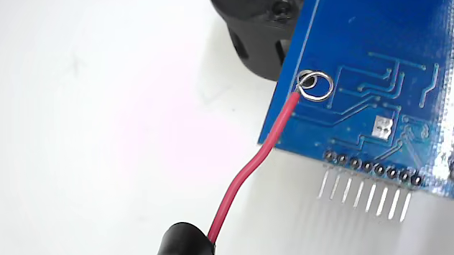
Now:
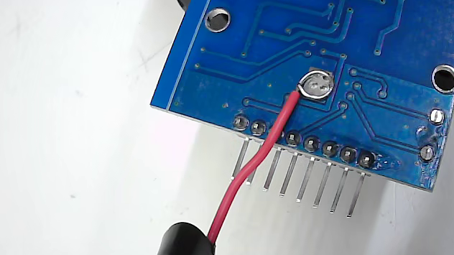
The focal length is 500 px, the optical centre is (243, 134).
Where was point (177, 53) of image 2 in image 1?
[276, 104]
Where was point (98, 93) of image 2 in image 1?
[164, 129]
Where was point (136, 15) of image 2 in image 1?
[196, 62]
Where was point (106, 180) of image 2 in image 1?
[176, 205]
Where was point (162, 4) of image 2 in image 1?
[220, 54]
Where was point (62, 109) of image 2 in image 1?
[129, 143]
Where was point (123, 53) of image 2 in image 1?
[186, 95]
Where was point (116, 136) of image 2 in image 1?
[184, 167]
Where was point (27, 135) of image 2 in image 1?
[93, 165]
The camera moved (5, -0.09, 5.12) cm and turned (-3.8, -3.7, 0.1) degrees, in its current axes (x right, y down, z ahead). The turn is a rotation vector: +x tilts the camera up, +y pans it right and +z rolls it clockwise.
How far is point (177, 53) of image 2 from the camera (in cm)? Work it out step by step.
Same point in image 1: (276, 104)
Lens distortion: small
With the camera's turn undone = (276, 104) rotated by (3.8, 3.7, -0.1) degrees = (309, 70)
Parallax in x = 309 − 177 = 132 px
Pixels from centre = 309 − 243 = 66 px
Depth = (focal length × move right − pixels from centre × move ahead) / parallax = (500 × 5 − 66 × 5.12) / 132 = (2500 − 337.92) / 132 = 2162.08 / 132 = 16.4 cm
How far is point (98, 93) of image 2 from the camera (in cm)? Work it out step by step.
Same point in image 1: (164, 129)
Lens distortion: too large to triangulate
Estimated depth ≈ 26.0 cm
